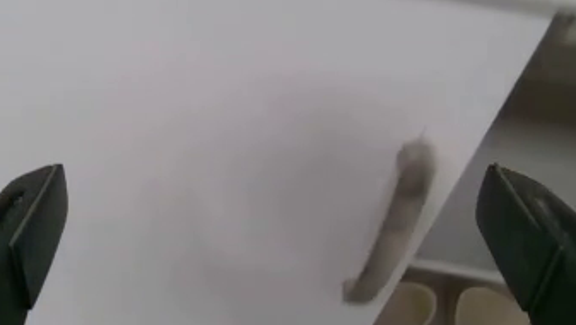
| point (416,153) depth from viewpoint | 23.4 cm. |
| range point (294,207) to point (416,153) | 6.7 cm. |
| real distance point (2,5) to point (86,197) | 10.9 cm. |
